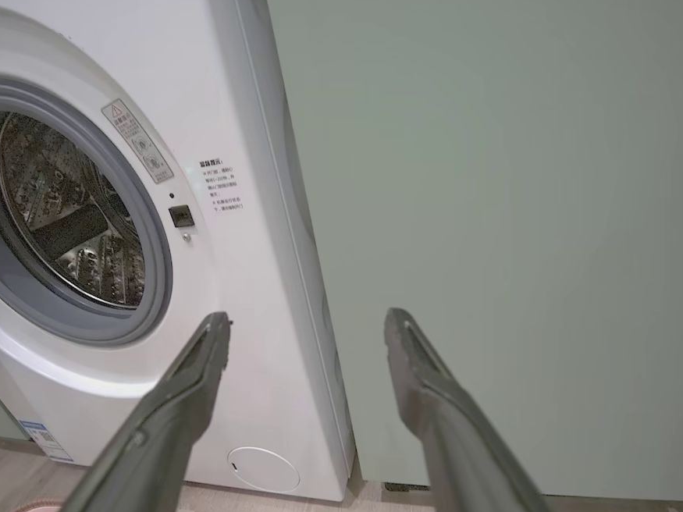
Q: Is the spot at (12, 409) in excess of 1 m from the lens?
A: no
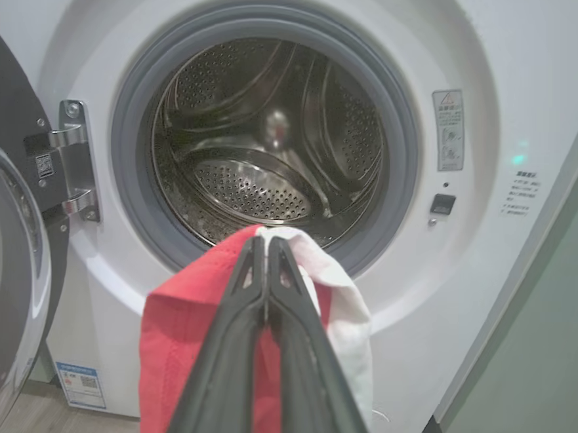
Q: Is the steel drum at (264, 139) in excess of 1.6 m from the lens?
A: no
